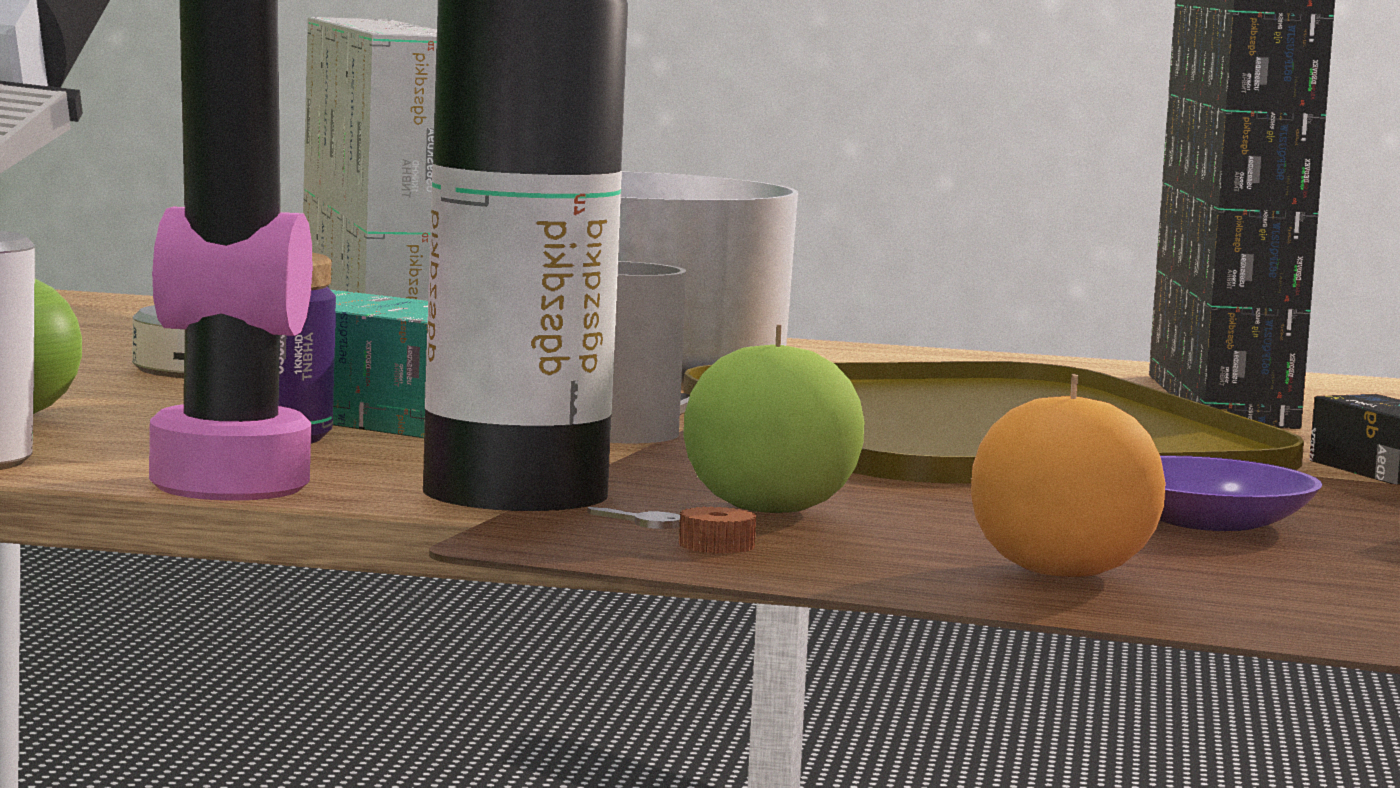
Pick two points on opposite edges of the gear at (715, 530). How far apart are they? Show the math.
True size ≈ 3.3 cm
Opposite edges: (679, 530), (755, 530)
Size in the image = 755 - 679 = 76 px
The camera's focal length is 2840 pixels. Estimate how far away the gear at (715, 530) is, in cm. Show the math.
Distance from the camera = focal length · true size / size in the image = 2840 · 3.3 / 76 = 123.3 cm
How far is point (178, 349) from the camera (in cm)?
165.9
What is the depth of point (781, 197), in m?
1.733
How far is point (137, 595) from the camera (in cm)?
447.0
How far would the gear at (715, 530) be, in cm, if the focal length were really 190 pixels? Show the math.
Distance from the camera = focal length · true size / size in the image = 190 · 3.3 / 76 = 8.2 cm
